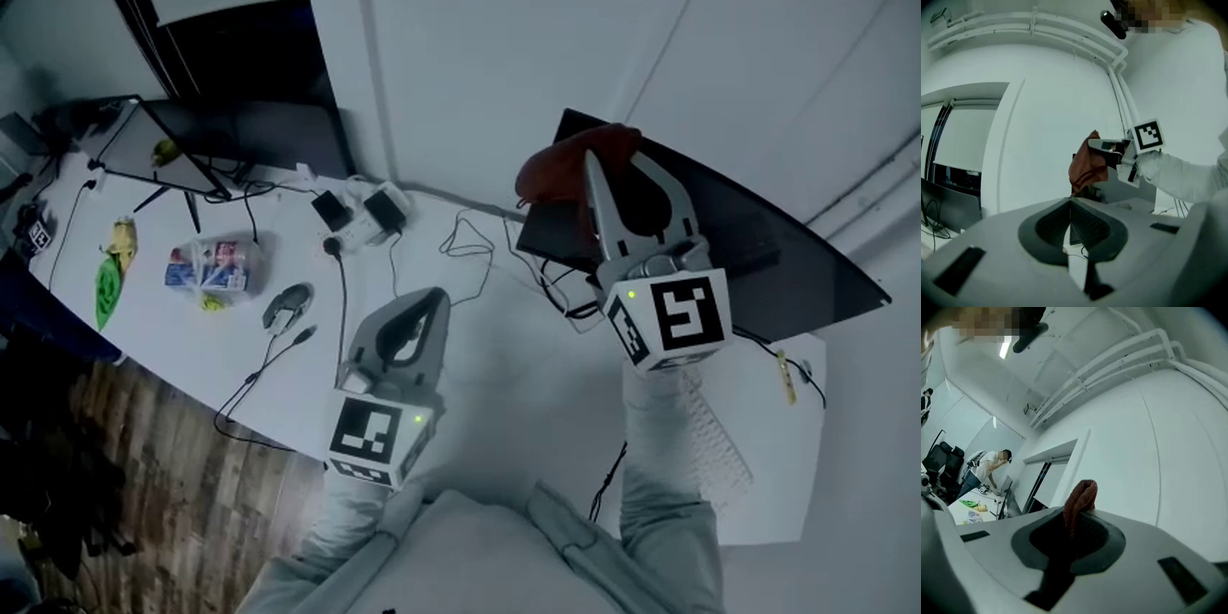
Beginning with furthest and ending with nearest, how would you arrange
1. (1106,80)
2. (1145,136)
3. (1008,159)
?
(1106,80)
(1008,159)
(1145,136)

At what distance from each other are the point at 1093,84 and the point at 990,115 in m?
1.07

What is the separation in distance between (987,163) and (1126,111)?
119.6cm

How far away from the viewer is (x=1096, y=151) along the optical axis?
26.5cm

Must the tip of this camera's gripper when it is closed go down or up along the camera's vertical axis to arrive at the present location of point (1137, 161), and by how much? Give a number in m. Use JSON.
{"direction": "up", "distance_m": 0.034}

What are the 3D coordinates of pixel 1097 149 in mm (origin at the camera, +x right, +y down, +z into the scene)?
(65, -13, 251)

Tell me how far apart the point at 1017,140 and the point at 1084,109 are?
57.1 cm

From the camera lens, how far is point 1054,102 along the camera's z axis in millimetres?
620

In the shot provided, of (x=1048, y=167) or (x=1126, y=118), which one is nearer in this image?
(x=1048, y=167)

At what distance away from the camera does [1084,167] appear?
0.26 meters

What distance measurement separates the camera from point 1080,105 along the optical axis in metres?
0.71

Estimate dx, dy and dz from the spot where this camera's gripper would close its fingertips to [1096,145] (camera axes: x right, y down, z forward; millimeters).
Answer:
(58, -76, 139)

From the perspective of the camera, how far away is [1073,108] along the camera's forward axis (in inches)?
26.58

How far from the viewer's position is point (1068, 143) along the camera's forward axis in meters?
0.59

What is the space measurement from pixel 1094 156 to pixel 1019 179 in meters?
0.41

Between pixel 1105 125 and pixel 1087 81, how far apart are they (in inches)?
21.90

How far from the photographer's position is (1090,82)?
0.85 m

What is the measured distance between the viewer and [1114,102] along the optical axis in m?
0.94

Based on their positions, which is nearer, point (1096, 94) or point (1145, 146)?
point (1145, 146)

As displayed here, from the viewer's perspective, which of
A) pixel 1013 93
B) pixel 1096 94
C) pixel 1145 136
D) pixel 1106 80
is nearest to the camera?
pixel 1145 136

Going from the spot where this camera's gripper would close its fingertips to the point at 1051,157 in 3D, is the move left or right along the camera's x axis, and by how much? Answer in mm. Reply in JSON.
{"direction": "left", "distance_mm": 138}

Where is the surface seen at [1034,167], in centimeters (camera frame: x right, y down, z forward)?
(-22.6, 8.3, 47.7)

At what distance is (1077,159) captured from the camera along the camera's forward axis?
0.876ft

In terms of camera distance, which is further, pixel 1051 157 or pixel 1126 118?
pixel 1126 118

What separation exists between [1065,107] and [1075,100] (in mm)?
129

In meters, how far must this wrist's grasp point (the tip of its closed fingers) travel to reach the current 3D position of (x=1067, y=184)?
0.44

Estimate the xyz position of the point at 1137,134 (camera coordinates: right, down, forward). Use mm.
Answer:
(132, -40, 168)
